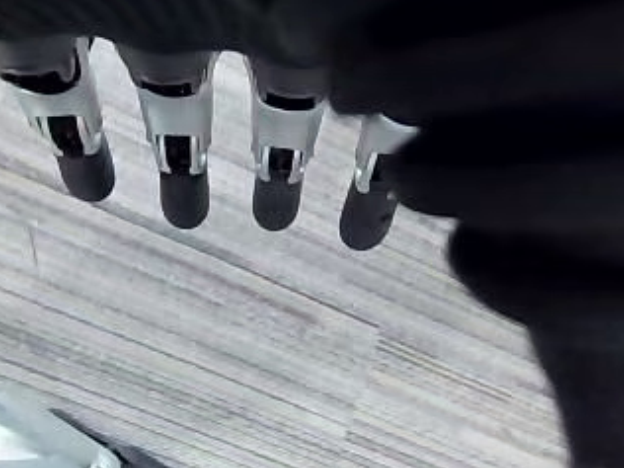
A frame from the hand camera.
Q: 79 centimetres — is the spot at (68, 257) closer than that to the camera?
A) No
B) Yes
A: B
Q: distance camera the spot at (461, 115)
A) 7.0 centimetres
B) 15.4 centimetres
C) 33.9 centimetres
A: A
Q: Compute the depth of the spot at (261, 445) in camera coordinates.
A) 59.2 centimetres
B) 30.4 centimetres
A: A
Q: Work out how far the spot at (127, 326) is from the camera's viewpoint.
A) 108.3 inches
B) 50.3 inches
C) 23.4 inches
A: C
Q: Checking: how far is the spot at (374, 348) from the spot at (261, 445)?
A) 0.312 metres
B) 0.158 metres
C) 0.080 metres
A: B
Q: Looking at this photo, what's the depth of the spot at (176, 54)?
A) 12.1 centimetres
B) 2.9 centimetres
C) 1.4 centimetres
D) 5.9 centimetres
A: A
